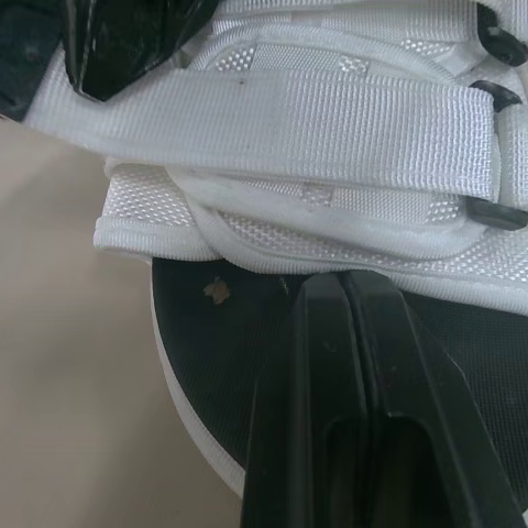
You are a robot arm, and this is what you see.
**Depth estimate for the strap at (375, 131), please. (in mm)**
90 mm

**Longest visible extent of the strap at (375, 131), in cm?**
9.2 cm

